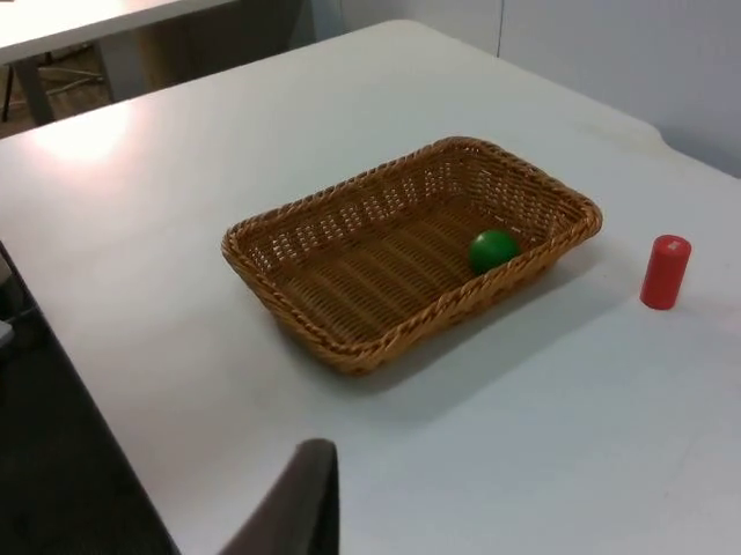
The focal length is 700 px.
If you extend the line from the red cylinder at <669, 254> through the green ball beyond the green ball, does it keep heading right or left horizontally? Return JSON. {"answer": "left"}
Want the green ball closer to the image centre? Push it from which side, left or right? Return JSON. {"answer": "right"}
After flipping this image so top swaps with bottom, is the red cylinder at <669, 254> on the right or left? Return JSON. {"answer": "right"}
